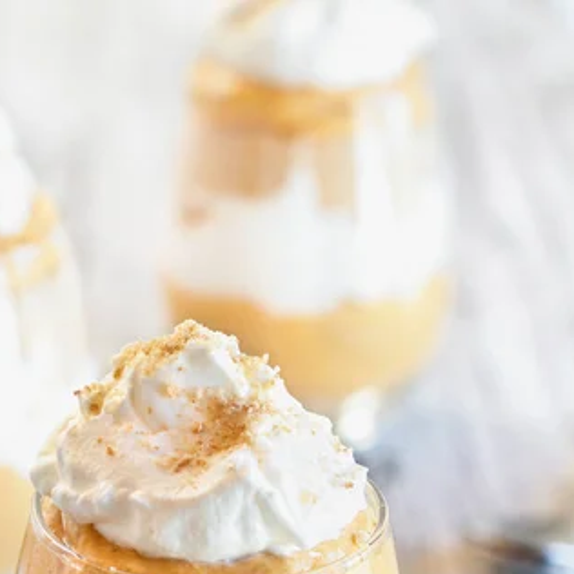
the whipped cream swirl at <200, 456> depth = 479 millimetres.
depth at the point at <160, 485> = 471 millimetres.
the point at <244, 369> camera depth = 492 millimetres.
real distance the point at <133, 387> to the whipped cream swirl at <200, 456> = 20 millimetres.
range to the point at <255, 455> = 472 millimetres.
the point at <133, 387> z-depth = 485 millimetres.
